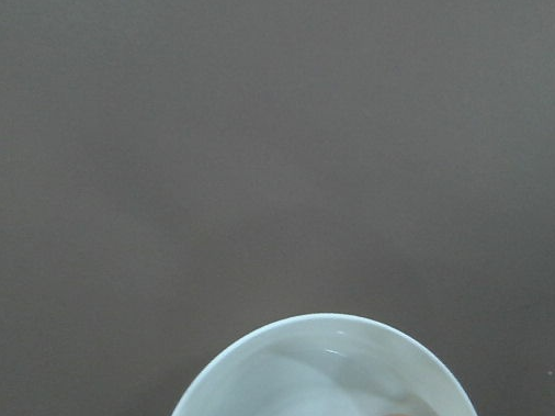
* **the bowl at (257, 400) depth from viewpoint:** 21 cm.
* **measured distance the bowl at (257, 400) to the point at (86, 307):** 8 cm.
* **estimated 3D distance, the point at (310, 38) to the point at (184, 91):** 7 cm.
* **depth to the point at (184, 91):** 24 cm.
